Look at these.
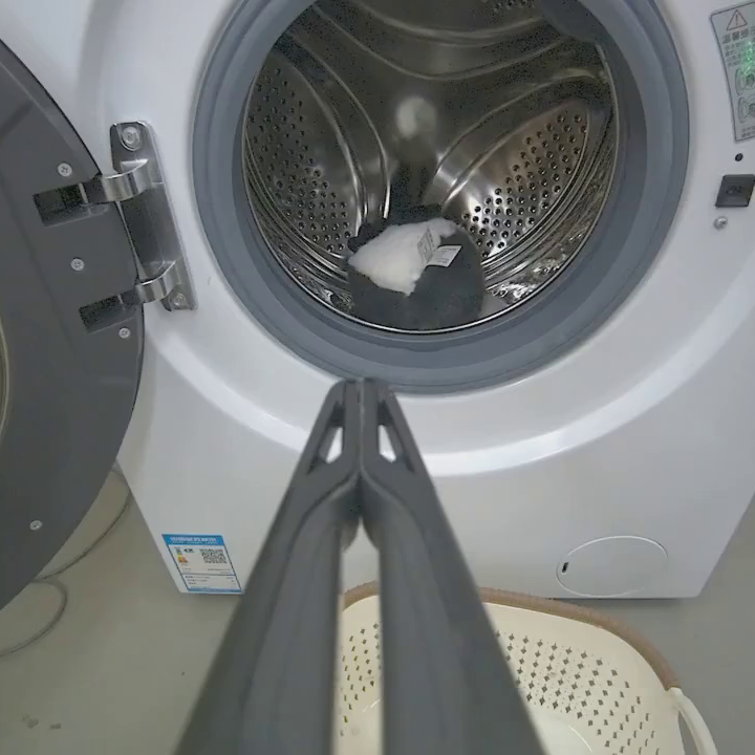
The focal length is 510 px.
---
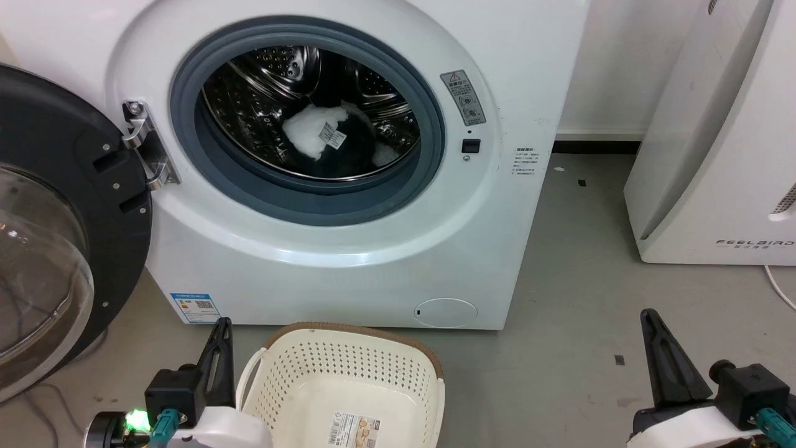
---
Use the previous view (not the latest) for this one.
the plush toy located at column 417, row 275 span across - 0.135 metres
